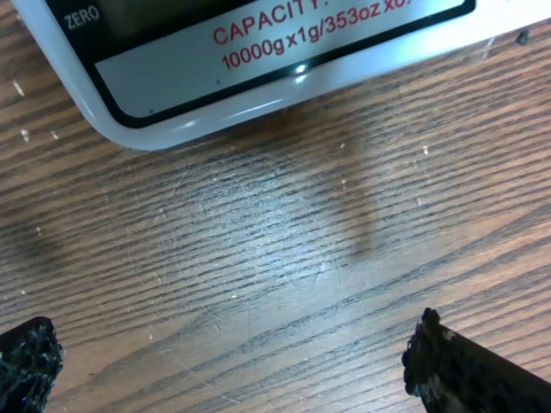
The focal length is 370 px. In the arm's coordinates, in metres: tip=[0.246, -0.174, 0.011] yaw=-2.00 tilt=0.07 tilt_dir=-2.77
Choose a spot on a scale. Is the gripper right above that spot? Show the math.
Scale: pixel (175, 68)
Where the gripper would land: (234, 282)
Gap right in the picture ≈ -0.011 m
Gap up in the picture ≈ 0.065 m
Picture right, in the arm's axes = (cos(yaw), sin(yaw)) = (cos(-2.00), sin(-2.00)) = (-0.416, -0.909)
Picture up, in the arm's axes = (-sin(yaw), cos(yaw)) = (0.909, -0.416)
Move = gap right * picture right + gap up * picture up = -0.011 * (-0.416, -0.909) + 0.065 * (0.909, -0.416) = (0.064, -0.017) m
New position = tip + move = (0.246, -0.174) + (0.064, -0.017) = (0.310, -0.191) m
Distance to move = sqrt(0.064^2 + (-0.017)^2) = 0.066 m
Lined up (within 0.02 m)? 0.066 >= 0.02, so no
